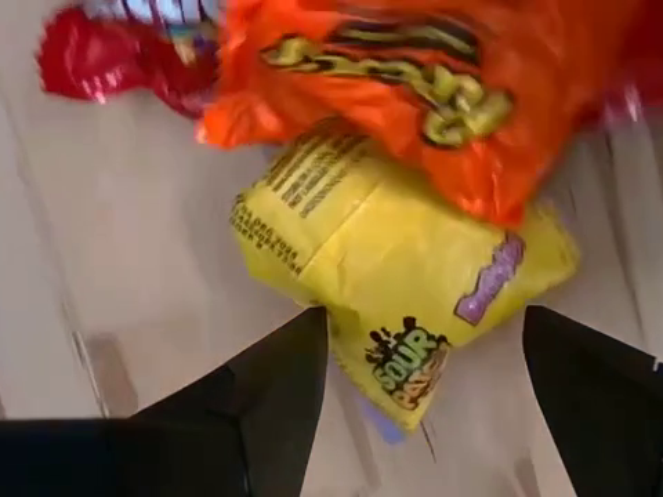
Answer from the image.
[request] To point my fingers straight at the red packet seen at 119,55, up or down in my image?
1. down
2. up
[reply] 2.
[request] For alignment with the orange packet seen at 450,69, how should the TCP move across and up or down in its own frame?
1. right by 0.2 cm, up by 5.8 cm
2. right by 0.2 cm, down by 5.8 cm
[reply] 1.
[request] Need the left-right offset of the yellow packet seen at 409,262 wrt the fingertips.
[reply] left by 0.6 cm
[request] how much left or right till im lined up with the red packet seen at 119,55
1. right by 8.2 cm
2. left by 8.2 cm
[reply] 2.
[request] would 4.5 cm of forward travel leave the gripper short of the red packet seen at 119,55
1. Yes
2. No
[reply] 2.
